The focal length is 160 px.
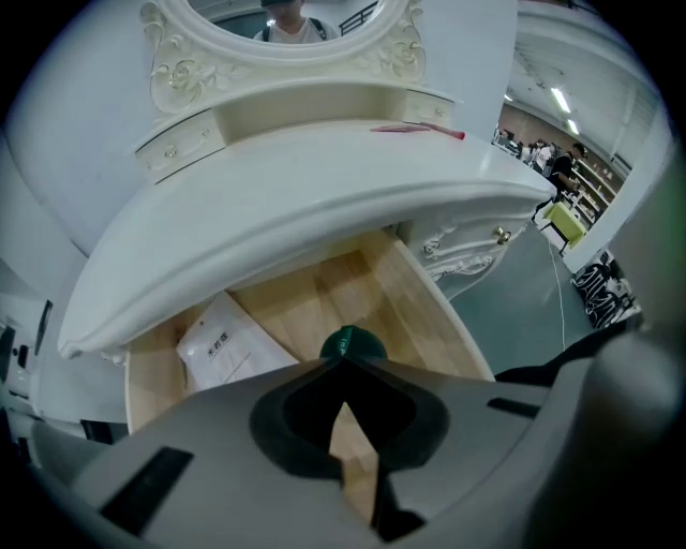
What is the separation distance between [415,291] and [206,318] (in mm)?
253

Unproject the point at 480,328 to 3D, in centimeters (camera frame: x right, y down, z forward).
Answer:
(79.2, 29.8, 72.1)

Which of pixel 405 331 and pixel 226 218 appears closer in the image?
pixel 226 218

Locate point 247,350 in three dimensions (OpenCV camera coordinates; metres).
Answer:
(-0.108, 0.086, 0.162)

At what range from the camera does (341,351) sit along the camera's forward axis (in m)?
0.116

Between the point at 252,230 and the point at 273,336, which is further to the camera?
the point at 273,336

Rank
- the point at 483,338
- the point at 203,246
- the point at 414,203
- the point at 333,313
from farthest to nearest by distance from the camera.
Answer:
the point at 483,338
the point at 333,313
the point at 414,203
the point at 203,246

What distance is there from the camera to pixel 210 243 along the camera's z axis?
0.217 feet

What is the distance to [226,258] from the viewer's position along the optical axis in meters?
0.069

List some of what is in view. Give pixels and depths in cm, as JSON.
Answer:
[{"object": "drawer", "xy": [311, 287], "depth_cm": 20.7}, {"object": "white packet", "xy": [222, 346], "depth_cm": 16.2}]

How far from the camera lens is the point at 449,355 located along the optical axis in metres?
0.105

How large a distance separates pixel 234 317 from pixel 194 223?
0.142 meters

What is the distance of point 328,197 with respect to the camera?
0.080 m

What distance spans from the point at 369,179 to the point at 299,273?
0.520 feet

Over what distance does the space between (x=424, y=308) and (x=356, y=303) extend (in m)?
0.086

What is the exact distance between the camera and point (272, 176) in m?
0.102

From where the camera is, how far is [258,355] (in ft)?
0.523

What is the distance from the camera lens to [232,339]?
0.167m
